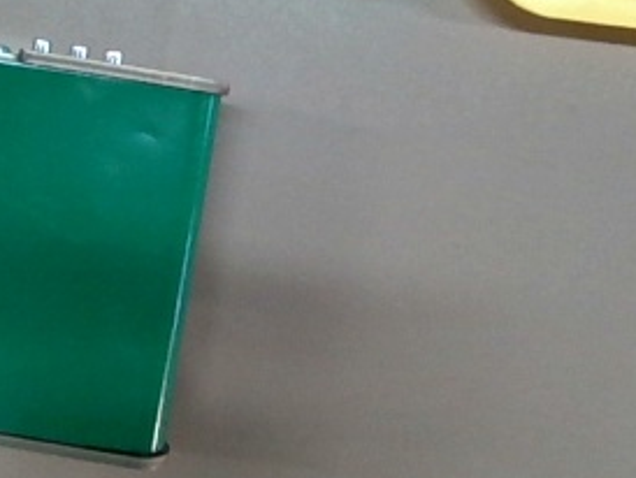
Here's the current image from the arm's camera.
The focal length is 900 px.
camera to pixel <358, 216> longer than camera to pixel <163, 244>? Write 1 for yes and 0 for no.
1

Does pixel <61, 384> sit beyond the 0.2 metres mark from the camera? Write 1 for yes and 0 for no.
1

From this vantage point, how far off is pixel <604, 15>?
0.404 metres

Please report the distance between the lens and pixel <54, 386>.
0.352 metres

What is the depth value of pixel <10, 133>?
0.333 metres

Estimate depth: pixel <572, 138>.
0.434 metres

